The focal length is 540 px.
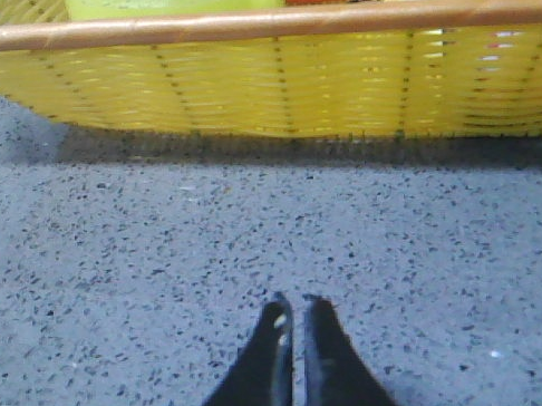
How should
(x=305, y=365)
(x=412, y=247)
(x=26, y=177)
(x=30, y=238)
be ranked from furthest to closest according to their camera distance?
(x=26, y=177), (x=30, y=238), (x=412, y=247), (x=305, y=365)

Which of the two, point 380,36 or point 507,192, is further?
point 507,192

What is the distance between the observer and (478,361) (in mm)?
154

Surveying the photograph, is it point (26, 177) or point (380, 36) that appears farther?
point (26, 177)

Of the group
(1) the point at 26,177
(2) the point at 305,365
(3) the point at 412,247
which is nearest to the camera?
(2) the point at 305,365

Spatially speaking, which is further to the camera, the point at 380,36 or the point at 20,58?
the point at 20,58

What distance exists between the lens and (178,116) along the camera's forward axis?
9.30 inches

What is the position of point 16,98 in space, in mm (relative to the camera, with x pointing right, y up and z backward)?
(-110, 45, -242)

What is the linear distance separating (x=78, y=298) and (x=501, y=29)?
0.16 meters

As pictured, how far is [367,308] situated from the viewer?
0.566ft

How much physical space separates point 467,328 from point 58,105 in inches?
7.41

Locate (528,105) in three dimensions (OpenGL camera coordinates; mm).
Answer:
(96, 37, -202)

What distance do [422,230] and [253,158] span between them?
0.08m

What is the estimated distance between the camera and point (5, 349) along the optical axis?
175 millimetres

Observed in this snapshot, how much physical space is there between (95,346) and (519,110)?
172mm

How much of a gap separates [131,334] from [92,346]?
12mm

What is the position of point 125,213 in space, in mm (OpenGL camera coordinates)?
(-58, -4, -221)

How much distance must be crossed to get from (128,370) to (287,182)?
9.8cm

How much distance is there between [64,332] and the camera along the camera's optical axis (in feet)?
0.58

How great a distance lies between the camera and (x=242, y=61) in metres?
0.20

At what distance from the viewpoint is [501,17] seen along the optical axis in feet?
0.54

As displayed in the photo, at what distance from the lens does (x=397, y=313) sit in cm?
17.0

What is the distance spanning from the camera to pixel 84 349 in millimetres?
171
